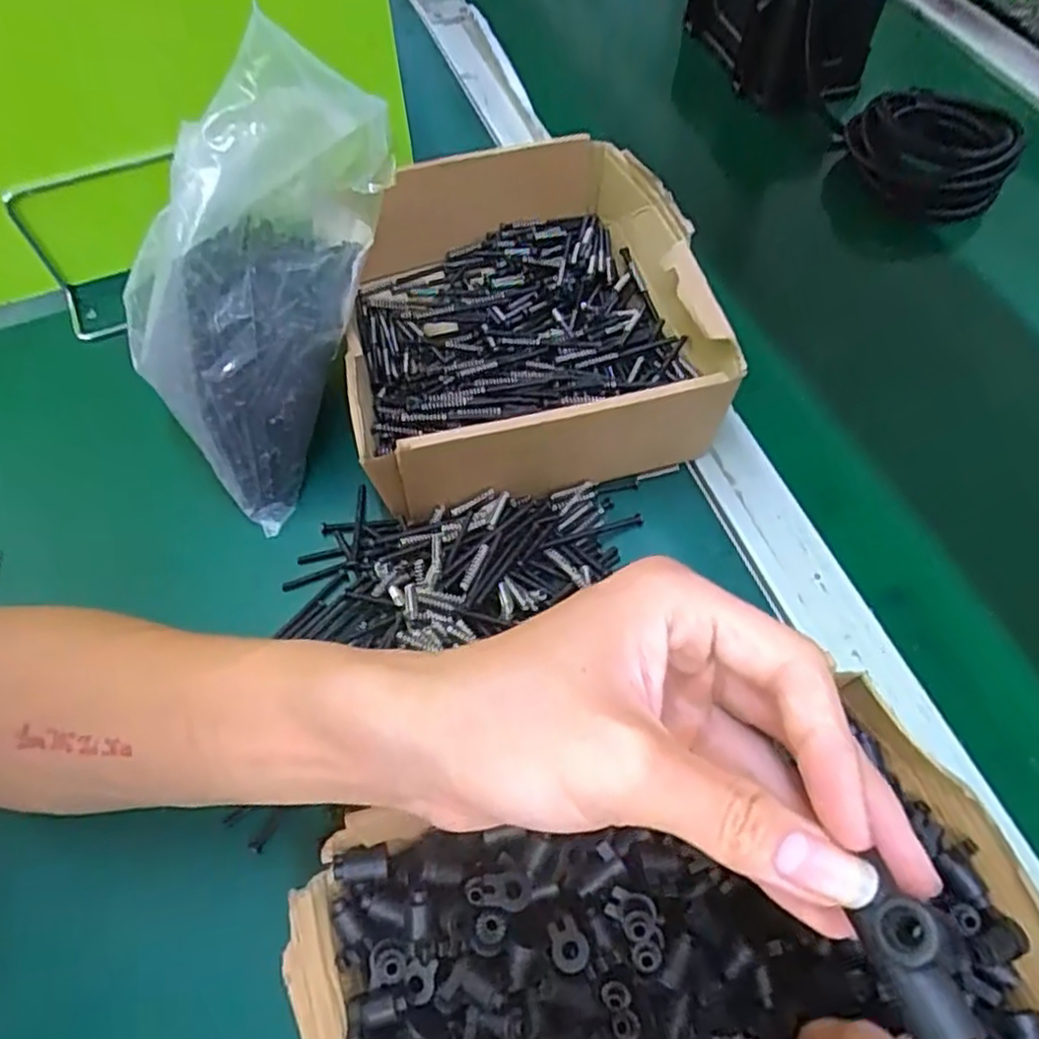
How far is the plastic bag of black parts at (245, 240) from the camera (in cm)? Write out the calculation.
Endpoints: (255, 8), (275, 534)
Actual size: about 25.8 cm
Apparent size = sqrt((275 - 255)^2 + (534 - 8)^2) = 526 px
Focal length: about 730 px
Depth = focal length * actual size / apparent size = 730 * 25.8 / 526 = 35.8 cm
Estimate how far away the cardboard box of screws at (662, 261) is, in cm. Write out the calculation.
Endpoints: (346, 351), (743, 353)
Actual size: about 23.1 cm
Apparent size = sqrt((743 - 346)^2 + (353 - 351)^2) = 397 px
Depth = focal length * actual size / apparent size = 730 * 23.1 / 397 = 42.5 cm
